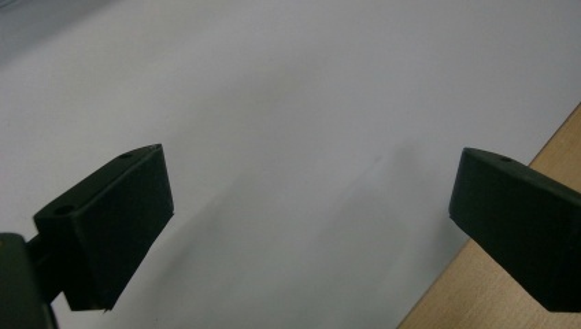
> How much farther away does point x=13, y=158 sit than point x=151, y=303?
Approx. 2.3 cm
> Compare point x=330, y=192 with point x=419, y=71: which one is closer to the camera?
Point x=330, y=192
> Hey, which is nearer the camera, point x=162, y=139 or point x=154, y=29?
Point x=162, y=139
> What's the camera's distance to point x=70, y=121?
Approx. 13.7 cm
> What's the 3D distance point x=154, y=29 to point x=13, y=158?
Approx. 9.0 cm
